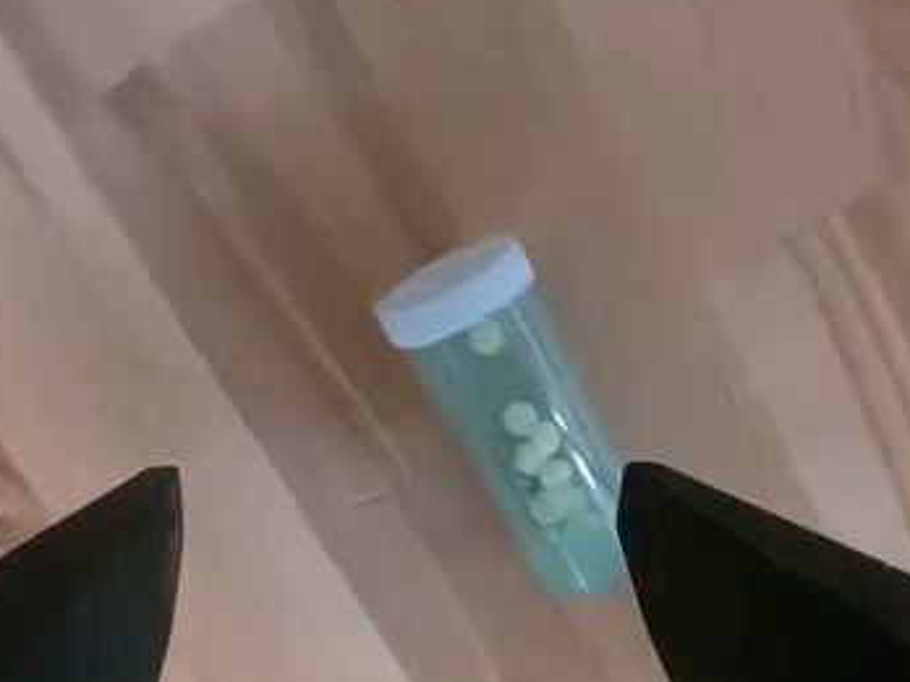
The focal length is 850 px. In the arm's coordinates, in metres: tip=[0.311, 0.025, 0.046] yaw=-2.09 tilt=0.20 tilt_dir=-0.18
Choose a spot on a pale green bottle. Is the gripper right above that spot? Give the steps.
Pale green bottle: at (521, 427)
Where the gripper would land: (407, 400)
Offset right in the image ≈ 0.021 m
Offset up in the image ≈ -0.005 m
Image right, in the arm's axes = (cos(yaw), sin(yaw)) = (cos(-2.09), sin(-2.09)) = (-0.496, -0.868)
Image up, in the arm's axes = (-sin(yaw), cos(yaw)) = (0.868, -0.496)
Move = offset right × image right + offset up × image up = 0.021 × (-0.496, -0.868) + (-0.005) × (0.868, -0.496) = (-0.015, -0.016) m
New position = tip + move = (0.311, 0.025) + (-0.015, -0.016) = (0.296, 0.009) m
Length of the move = √((-0.015)² + (-0.016)²) = 0.022 m
Lined up (within 0.02 m)? 0.022 ≥ 0.02, so no
